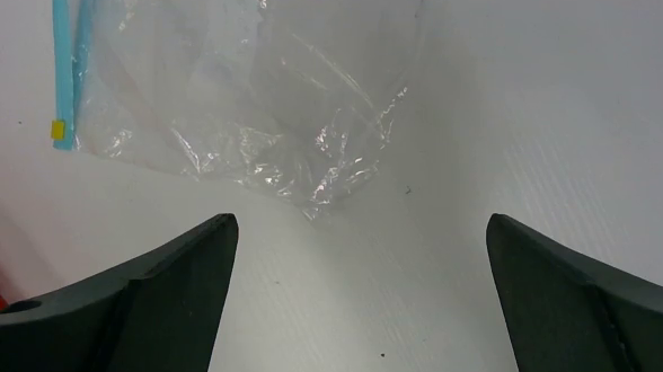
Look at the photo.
How much do the fingers need to go left or right to get in line with the bag near x=239, y=31?
[A] 88 millimetres to the right [B] 88 millimetres to the left
[B]
how much further does the gripper need to advance to be level with the bag near x=239, y=31
[A] 199 millimetres [B] 317 millimetres [C] 502 millimetres
[A]
